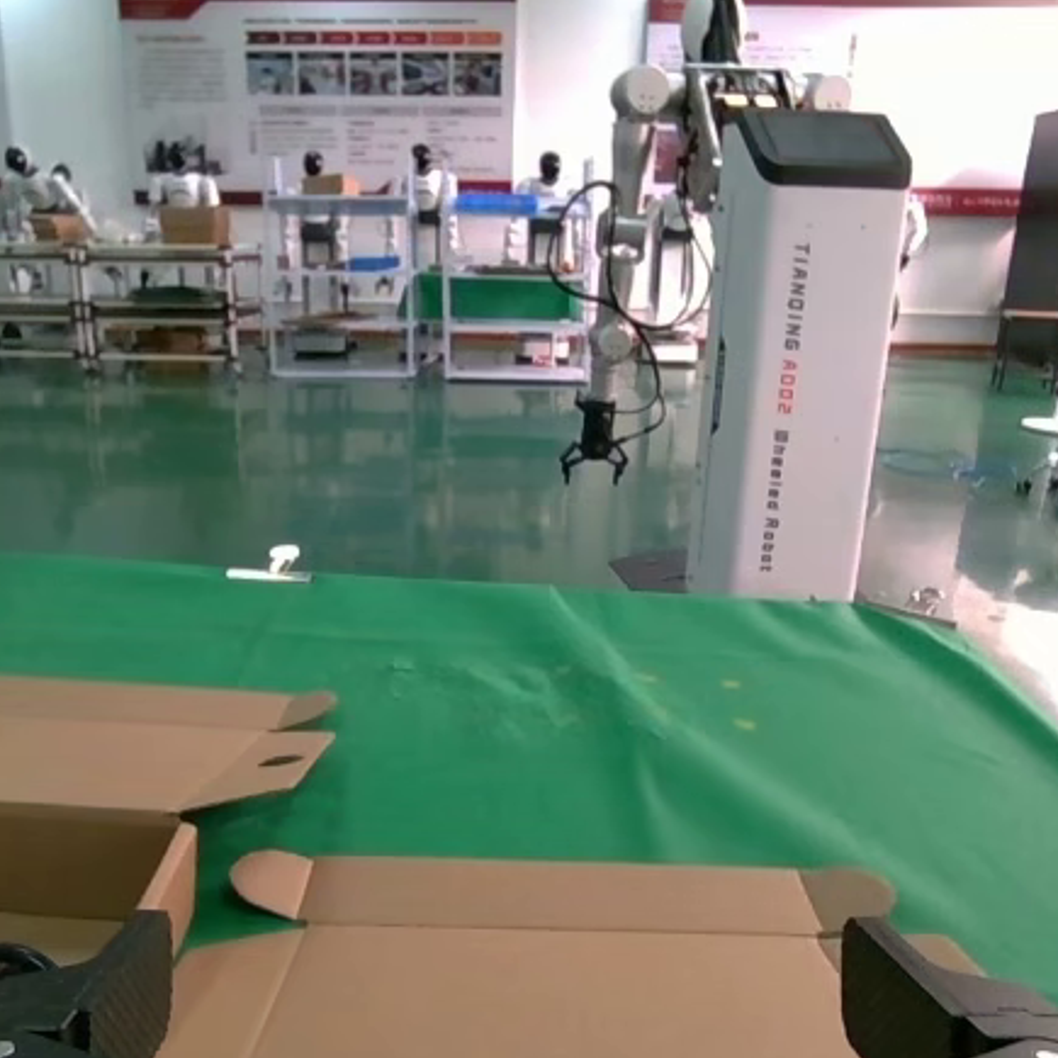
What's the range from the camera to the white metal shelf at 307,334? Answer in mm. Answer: 5895 mm.
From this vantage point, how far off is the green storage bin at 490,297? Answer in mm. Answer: 5380 mm.
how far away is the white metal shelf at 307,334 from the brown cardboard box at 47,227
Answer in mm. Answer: 1635 mm.
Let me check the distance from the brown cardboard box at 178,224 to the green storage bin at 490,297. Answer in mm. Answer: 1829 mm.
